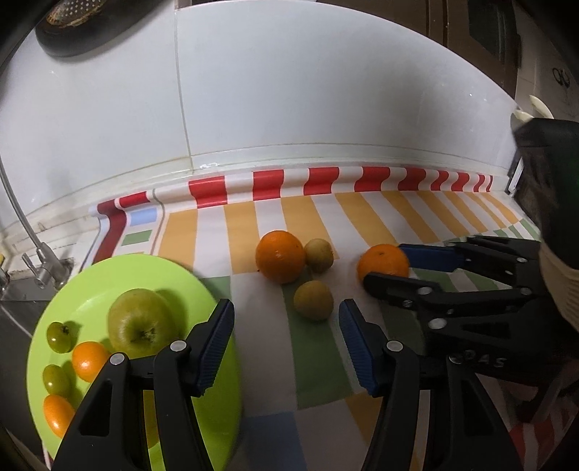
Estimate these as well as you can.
How far apart, point to point, are the small yellow-green fruit at pixel [313, 301] and the green apple at pixel [141, 322]? Reply in plain English.
=> The green apple at pixel [141, 322] lies at a distance from the small yellow-green fruit at pixel [313, 301] of about 11.1cm.
depth from camera for the small yellow-green fruit at pixel [313, 301]
Reply in plain English.
=> The depth of the small yellow-green fruit at pixel [313, 301] is 14.6cm.
does the green apple at pixel [141, 322] sit further than 20cm away from the lens
(yes/no)
=> No.
Is the spot at [264, 109] at a shallower depth than the lime plate at pixel [181, 283]? (yes/no)
=> No.
Please report the distance between the lens and the spot at [183, 294]. Reply in plain English.
=> The spot at [183, 294] lies at roughly 15.0cm from the camera.
in the picture how much farther away the spot at [390, 330] is than the spot at [319, 407]
Reply in plain English.
=> The distance from the camera to the spot at [390, 330] exceeds that to the spot at [319, 407] by 3.8cm.
the camera and the spot at [279, 233] more than 7cm apart? (yes/no)
=> Yes.
whether the spot at [112, 142] is farther from the viewer than the spot at [298, 409]
(yes/no)
=> Yes.
